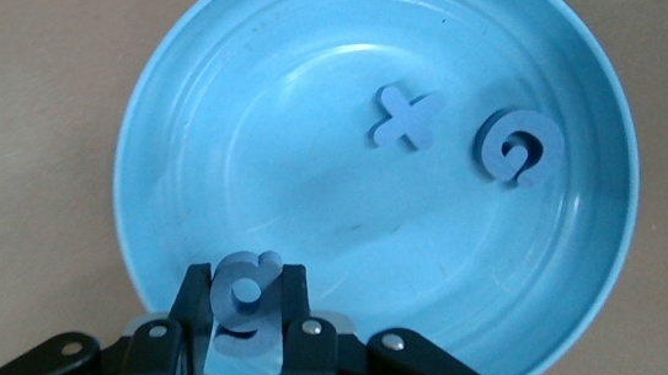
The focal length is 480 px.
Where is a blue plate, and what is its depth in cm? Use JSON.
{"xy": [247, 151], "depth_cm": 20.0}
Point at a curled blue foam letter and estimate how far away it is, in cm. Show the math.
Location: (518, 143)
Endpoints: (476, 148), (564, 148)
Apparent size = 564 - 476 = 88 px
Real size ~ 3.4 cm
Distance from the camera = focal length * real size / apparent size = 480 * 3.4 / 88 = 18.5 cm
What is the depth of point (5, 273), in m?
0.220
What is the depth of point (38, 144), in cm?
20.9
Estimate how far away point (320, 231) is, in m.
0.202
